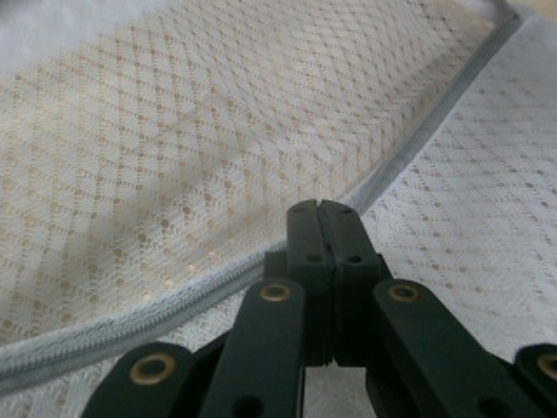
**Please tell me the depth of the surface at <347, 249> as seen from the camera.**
7.7 centimetres

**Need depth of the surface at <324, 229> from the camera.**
8.9 centimetres

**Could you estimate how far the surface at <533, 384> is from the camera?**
5.0 centimetres

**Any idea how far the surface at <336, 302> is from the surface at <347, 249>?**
1.1 centimetres

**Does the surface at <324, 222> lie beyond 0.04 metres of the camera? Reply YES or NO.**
YES

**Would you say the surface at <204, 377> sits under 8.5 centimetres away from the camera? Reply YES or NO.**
YES

